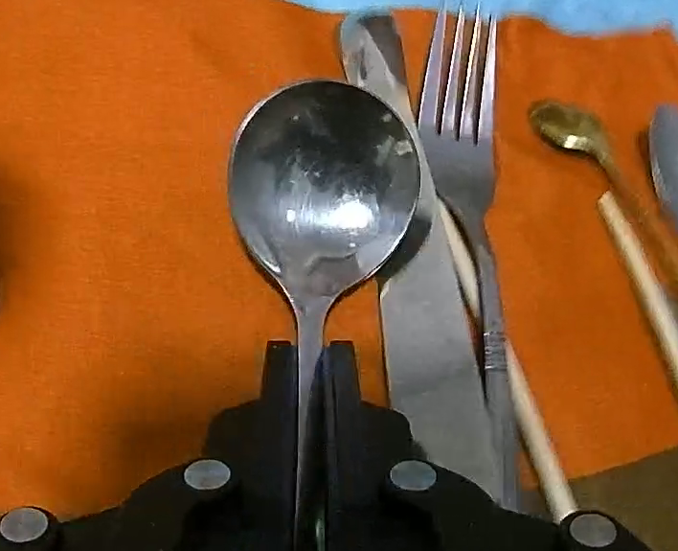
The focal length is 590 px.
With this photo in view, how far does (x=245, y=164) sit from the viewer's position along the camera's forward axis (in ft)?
0.403

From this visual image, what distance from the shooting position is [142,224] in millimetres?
135

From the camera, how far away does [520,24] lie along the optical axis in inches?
7.67

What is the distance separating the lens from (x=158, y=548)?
65mm

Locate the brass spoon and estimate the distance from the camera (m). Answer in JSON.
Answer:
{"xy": [564, 129], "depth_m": 0.174}

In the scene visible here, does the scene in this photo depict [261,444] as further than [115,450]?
No

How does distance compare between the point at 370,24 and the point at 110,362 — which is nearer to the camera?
the point at 110,362

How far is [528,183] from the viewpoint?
0.535ft

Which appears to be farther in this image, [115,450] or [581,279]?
[581,279]

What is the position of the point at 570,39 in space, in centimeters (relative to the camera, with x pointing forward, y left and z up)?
(19.8, -8.9, 8.7)

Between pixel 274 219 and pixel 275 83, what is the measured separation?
2.15 inches

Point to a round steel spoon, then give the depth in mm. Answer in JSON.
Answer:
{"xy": [325, 177], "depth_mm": 123}

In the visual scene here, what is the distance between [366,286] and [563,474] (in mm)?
65

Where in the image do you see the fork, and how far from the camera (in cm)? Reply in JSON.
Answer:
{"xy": [459, 101], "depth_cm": 16.7}

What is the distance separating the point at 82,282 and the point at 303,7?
113 mm

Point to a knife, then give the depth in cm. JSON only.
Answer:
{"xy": [420, 311], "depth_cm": 13.6}

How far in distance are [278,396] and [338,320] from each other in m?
0.035

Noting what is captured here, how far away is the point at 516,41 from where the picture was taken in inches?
7.50

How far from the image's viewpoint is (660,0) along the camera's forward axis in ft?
0.729

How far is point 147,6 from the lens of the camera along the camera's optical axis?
16.1 centimetres

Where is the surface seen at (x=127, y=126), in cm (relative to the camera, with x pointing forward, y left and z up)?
(14.4, 5.5, 3.9)
